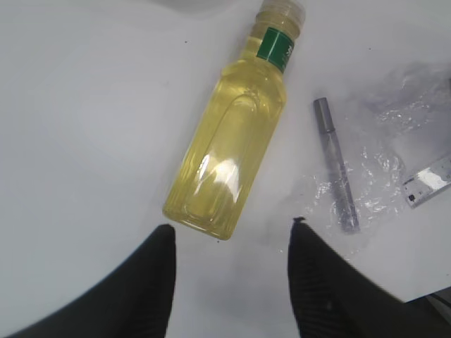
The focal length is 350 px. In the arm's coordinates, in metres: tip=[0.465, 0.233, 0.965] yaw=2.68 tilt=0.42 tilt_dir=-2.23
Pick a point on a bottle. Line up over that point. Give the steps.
Bottle: pixel (210, 189)
Spot straight below the gripper: (212, 207)
Error right in the image ≈ -0.002 m
Error up in the image ≈ 0.013 m
Image right, in the arm's axes = (cos(yaw), sin(yaw)) = (cos(2.68), sin(2.68)) = (-0.895, 0.445)
Image up, in the arm's axes = (-sin(yaw), cos(yaw)) = (-0.445, -0.895)
Move = error right · image right + error up · image up = -0.002 · (-0.895, 0.445) + 0.013 · (-0.445, -0.895) = (-0.004, -0.013) m
Target = tip + move = (0.465, 0.233) + (-0.004, -0.013) = (0.461, 0.220) m
Distance to move = √((-0.004)² + (-0.013)²) = 0.014 m
Lined up to begin with (within 0.02 m)? 0.014 < 0.02, so yes
